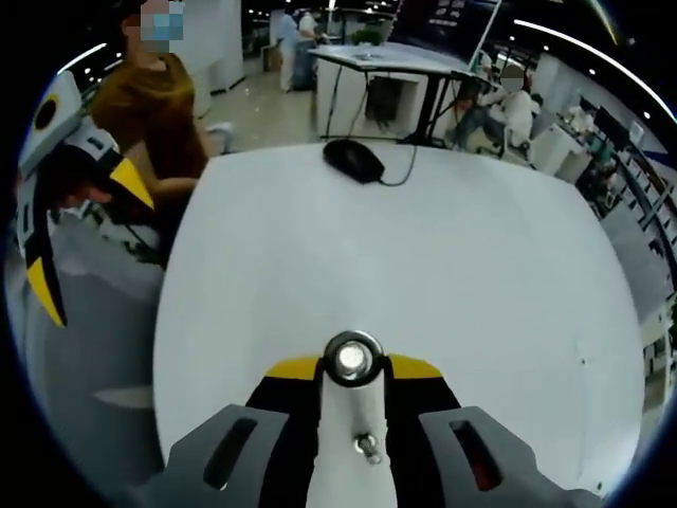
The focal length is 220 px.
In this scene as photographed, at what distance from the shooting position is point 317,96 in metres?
1.66

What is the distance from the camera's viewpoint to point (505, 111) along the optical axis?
125.0 centimetres

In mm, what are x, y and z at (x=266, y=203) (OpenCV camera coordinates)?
(-112, -76, 290)

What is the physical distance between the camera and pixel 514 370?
7.24 inches

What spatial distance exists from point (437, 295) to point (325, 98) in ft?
6.88

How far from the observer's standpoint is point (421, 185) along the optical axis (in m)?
0.33

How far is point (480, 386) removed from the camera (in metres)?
0.18

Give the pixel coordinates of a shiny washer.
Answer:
(351,361)

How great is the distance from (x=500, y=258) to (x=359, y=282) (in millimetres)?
212

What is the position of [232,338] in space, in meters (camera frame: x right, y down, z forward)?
(-0.114, 0.079, 0.193)

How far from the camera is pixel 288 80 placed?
2.74 metres

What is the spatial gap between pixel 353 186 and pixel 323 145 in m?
0.13

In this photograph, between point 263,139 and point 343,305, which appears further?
point 263,139

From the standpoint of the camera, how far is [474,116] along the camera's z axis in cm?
152.0

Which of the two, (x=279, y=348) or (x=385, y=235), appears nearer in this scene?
(x=279, y=348)

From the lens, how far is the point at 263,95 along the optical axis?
9.142 feet

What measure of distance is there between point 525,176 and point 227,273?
2.244 feet

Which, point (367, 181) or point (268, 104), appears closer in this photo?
point (367, 181)
